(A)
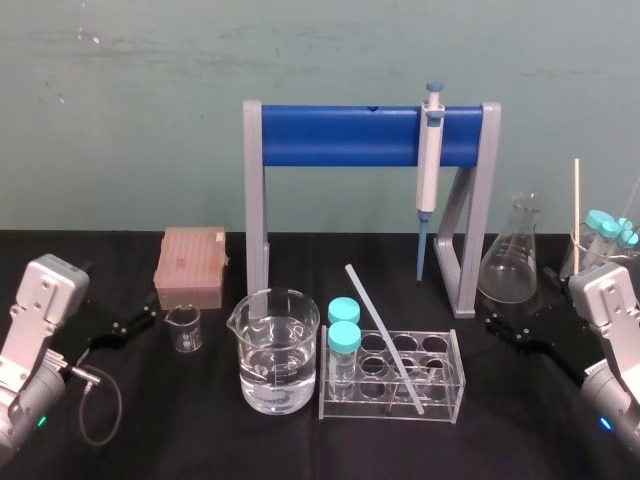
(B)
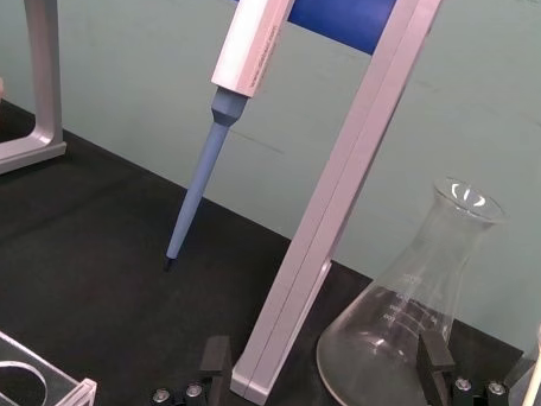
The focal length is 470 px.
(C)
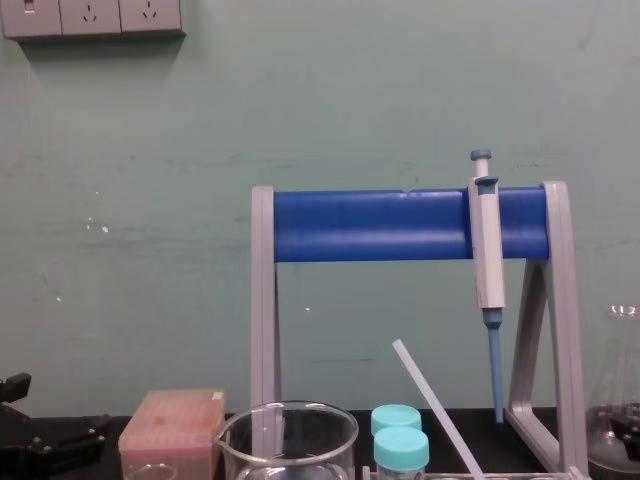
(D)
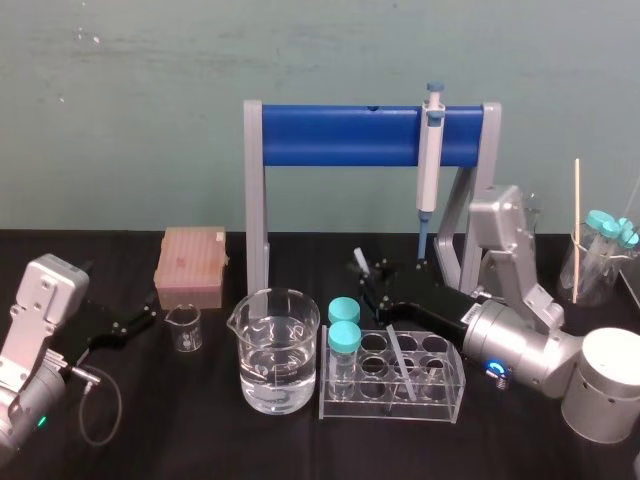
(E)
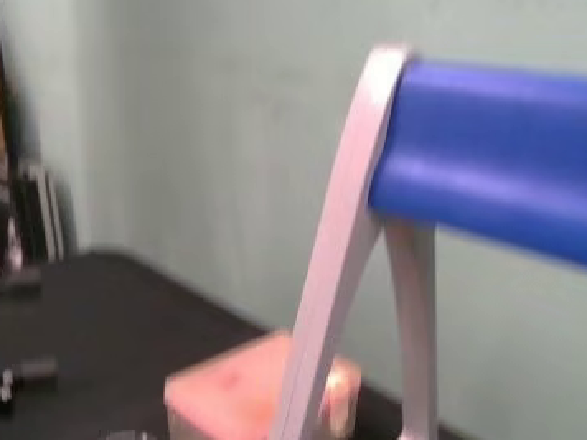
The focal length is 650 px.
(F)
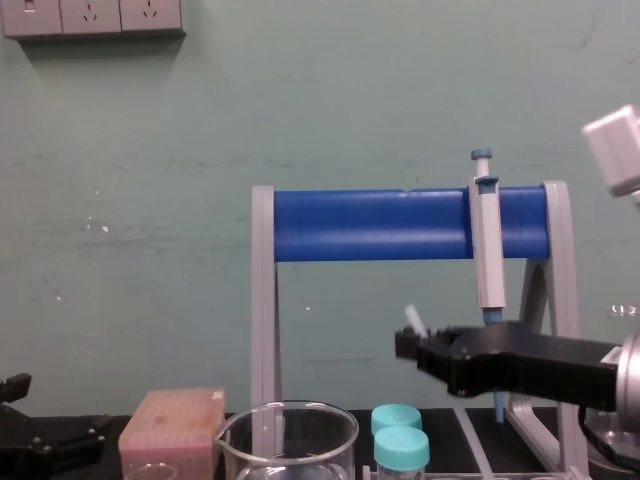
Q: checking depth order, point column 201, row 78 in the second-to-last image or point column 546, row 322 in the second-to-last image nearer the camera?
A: point column 546, row 322 in the second-to-last image
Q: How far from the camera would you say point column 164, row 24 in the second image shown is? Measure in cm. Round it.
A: 71cm
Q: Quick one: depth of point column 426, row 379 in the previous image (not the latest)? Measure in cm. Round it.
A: 40cm
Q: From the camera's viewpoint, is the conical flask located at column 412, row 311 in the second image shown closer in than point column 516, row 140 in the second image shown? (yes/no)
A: yes
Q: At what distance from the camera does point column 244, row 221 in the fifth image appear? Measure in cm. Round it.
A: 109cm
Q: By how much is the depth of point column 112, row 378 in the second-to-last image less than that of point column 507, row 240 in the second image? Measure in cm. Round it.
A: 8cm
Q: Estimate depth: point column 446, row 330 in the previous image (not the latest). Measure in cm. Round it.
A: 81cm
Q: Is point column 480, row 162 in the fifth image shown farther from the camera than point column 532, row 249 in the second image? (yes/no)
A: no
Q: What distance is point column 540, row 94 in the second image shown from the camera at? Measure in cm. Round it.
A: 54cm
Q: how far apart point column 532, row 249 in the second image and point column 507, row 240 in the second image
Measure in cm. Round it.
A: 3cm
